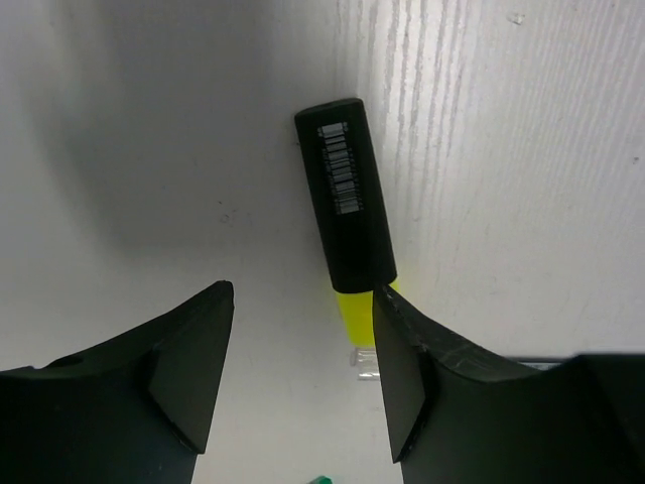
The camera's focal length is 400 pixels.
Find a yellow cap and give the pixel.
358,315
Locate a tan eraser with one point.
I don't see any tan eraser in this image.
